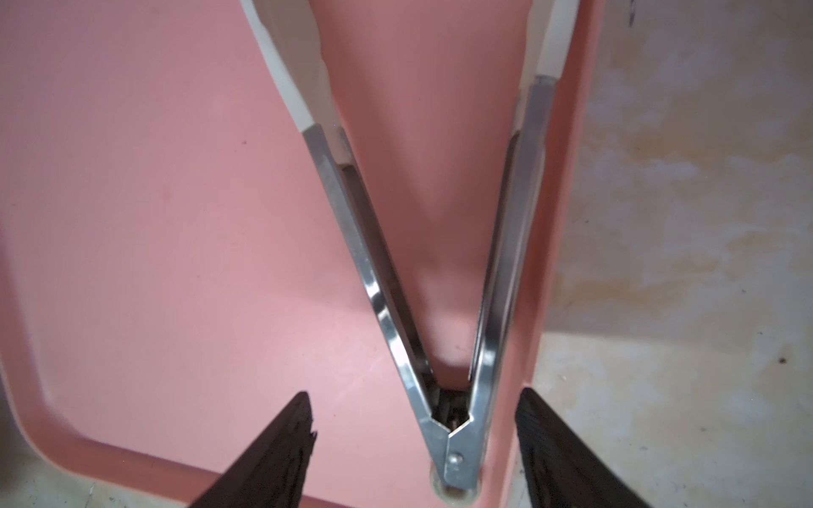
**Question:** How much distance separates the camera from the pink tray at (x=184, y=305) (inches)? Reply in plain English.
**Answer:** Roughly 5.4 in.

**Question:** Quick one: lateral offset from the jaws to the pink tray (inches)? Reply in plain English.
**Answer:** Best guess: 4.3 in to the left.

